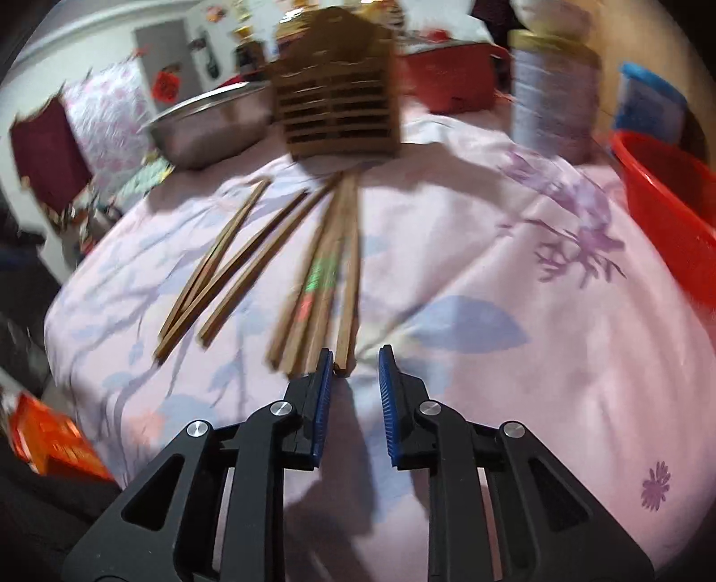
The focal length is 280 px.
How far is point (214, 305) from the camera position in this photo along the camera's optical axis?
17.1 centimetres

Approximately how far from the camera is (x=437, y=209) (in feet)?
0.683

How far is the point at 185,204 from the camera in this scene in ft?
0.985

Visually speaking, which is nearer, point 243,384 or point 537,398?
point 537,398

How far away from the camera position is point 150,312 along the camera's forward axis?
6.92 inches

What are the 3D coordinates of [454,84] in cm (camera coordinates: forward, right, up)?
(34.2, 15.7, 33.0)

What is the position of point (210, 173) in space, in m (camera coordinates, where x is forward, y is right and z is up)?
(0.361, -0.231, 0.177)

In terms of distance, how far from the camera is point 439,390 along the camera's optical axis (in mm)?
115

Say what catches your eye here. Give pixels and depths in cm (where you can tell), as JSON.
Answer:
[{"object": "pink floral tablecloth", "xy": [492, 278], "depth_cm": 15.4}, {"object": "red pot", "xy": [447, 80], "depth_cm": 34.0}, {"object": "slatted wooden utensil holder", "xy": [338, 91], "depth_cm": 24.2}, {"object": "tall tin", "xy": [555, 93], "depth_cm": 20.6}, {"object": "red basket", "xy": [671, 210]}]

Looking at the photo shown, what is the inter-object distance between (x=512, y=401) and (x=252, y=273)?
17.8 cm

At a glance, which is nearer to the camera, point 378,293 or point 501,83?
point 378,293

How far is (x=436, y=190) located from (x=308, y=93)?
0.591 feet

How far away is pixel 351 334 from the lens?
0.469 feet

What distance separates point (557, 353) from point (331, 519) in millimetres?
132

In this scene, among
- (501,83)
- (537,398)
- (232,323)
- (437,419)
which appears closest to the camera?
(437,419)

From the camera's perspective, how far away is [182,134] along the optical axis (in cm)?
31.0

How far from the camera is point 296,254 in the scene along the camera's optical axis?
0.194 m

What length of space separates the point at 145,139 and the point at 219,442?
2856 millimetres
